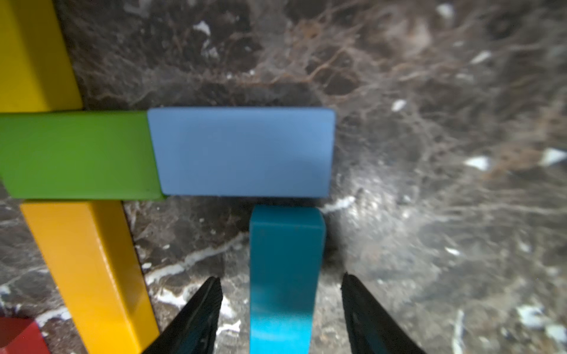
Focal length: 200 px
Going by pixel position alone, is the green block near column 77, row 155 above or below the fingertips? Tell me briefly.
The green block near column 77, row 155 appears above the fingertips in the photo.
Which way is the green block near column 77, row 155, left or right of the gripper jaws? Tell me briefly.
Easy: left.
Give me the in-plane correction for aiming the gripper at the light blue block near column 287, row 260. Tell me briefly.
0.1 inches to the right and 1.0 inches up, roughly.
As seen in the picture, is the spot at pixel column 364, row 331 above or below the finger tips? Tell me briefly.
The spot at pixel column 364, row 331 appears below the finger tips in the picture.
